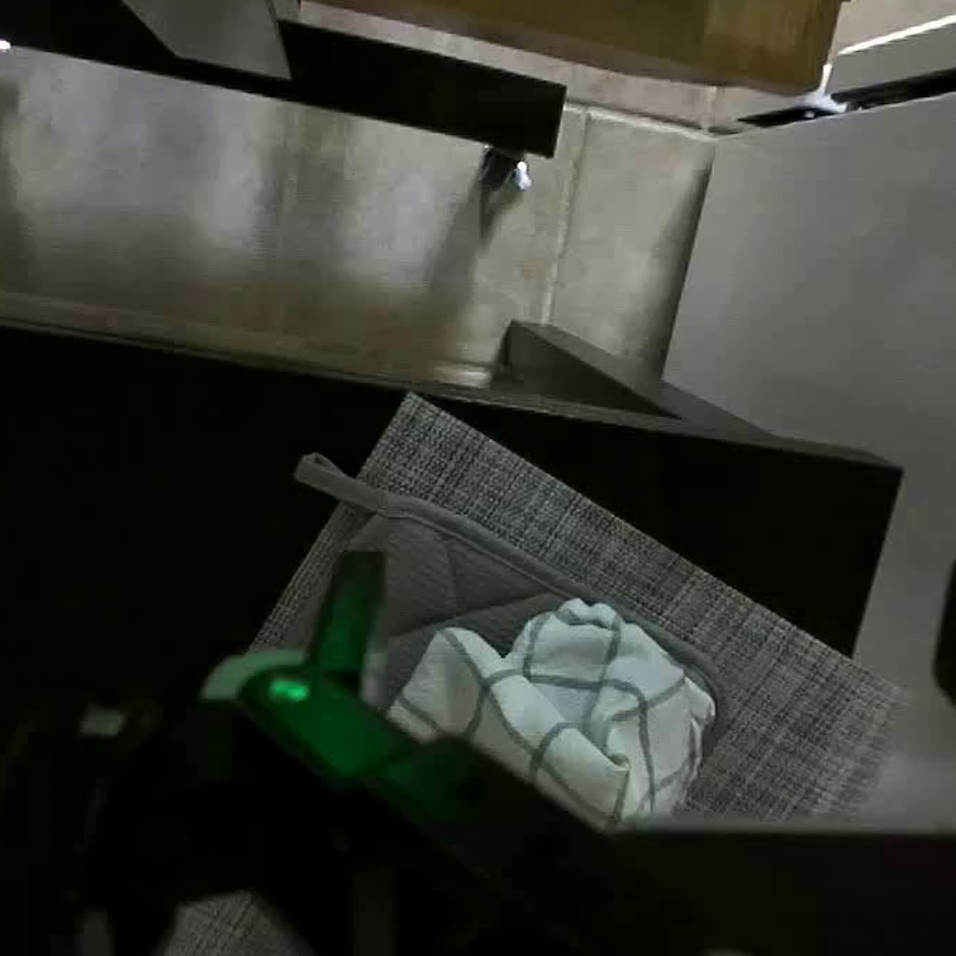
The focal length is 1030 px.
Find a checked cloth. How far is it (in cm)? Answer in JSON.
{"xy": [597, 714], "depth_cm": 41.9}
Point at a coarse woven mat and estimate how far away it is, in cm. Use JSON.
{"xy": [527, 507], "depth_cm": 47.0}
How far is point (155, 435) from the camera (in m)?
0.441
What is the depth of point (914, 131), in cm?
79.4
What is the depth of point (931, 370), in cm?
72.9
